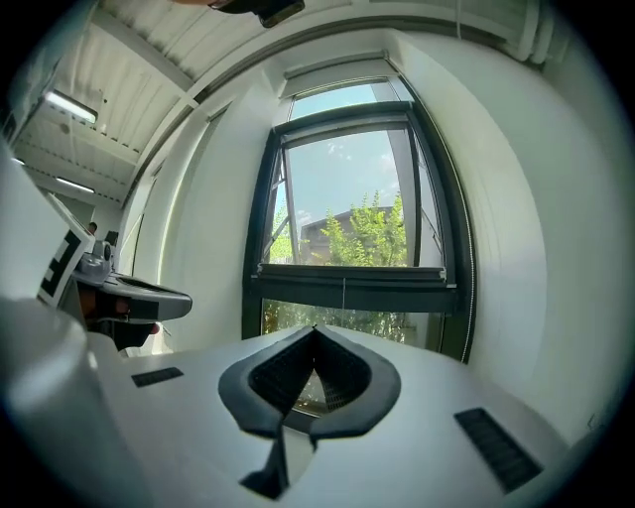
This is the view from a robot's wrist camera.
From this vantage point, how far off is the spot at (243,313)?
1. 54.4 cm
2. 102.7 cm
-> 1
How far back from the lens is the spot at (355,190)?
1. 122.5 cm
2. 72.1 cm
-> 2
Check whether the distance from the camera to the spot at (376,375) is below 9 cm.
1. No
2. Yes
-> 2
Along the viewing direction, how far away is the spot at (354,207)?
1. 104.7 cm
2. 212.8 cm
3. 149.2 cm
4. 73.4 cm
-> 4
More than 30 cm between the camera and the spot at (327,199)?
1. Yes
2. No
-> 1
